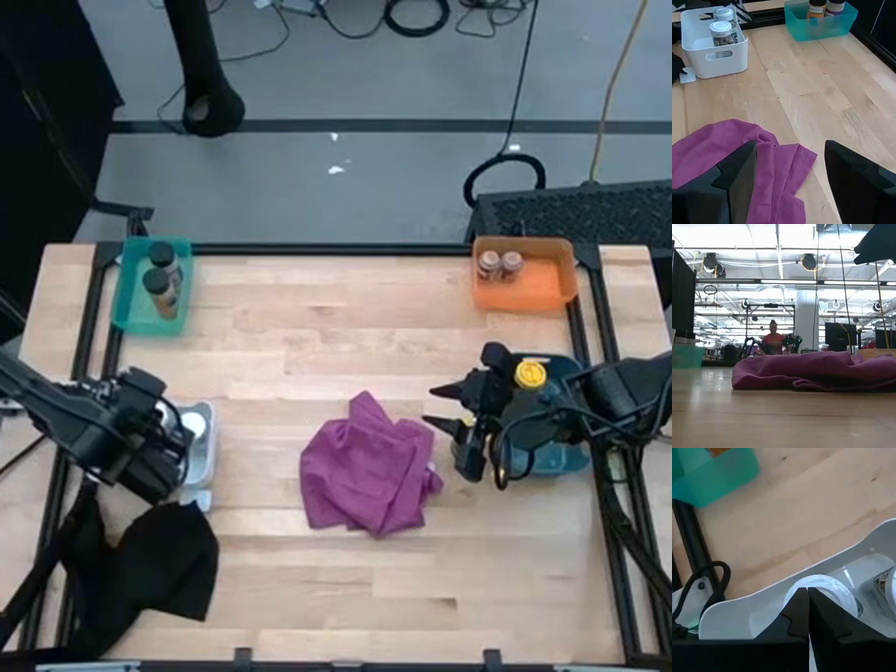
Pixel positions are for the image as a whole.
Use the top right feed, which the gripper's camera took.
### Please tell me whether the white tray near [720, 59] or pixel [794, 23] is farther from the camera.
pixel [794, 23]

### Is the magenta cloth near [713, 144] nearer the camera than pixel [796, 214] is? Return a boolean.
false

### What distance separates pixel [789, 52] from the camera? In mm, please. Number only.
545

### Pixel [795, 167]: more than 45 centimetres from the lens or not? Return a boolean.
false

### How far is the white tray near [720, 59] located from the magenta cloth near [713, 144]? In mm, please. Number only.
204

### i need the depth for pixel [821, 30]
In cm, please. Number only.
57.0

